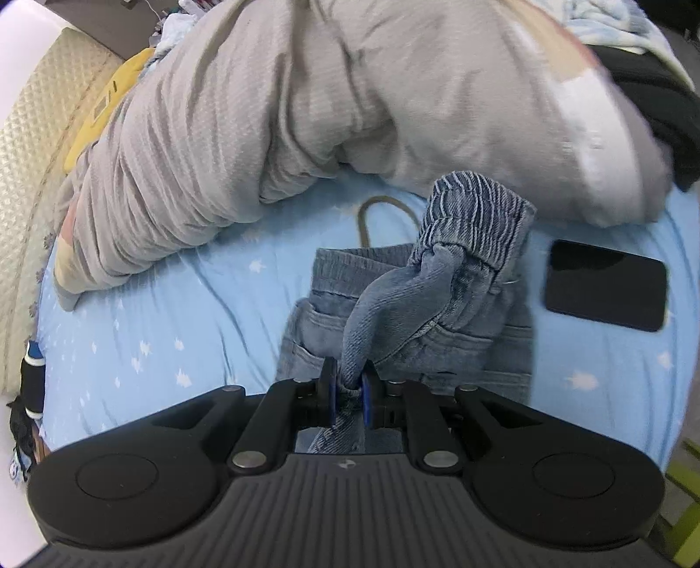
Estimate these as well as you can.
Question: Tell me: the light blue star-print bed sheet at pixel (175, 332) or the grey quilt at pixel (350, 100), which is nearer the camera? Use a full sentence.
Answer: Between the light blue star-print bed sheet at pixel (175, 332) and the grey quilt at pixel (350, 100), the one that comes first in depth is the grey quilt.

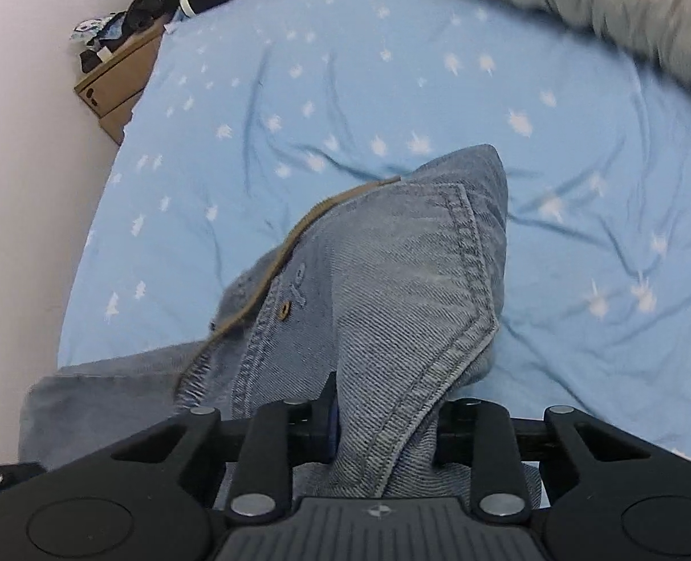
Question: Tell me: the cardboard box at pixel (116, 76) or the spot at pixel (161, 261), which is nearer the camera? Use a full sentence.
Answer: Between the cardboard box at pixel (116, 76) and the spot at pixel (161, 261), the one that comes first in depth is the spot at pixel (161, 261).

